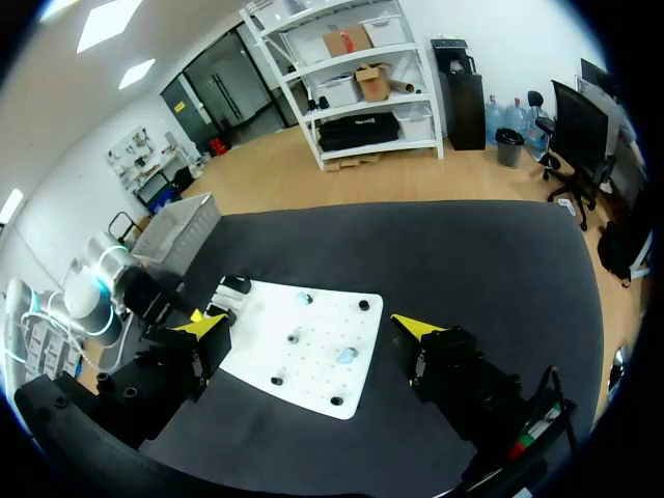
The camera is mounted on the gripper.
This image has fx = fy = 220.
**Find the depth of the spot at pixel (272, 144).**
Maybe 3.18 metres.

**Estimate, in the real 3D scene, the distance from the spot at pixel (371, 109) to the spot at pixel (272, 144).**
Close to 1.92 metres.

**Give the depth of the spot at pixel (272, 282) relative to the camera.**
0.36 metres, roughly.

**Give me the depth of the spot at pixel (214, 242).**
Depth: 0.52 metres.

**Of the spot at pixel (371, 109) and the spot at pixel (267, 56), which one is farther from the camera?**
The spot at pixel (371, 109) is the more distant one.

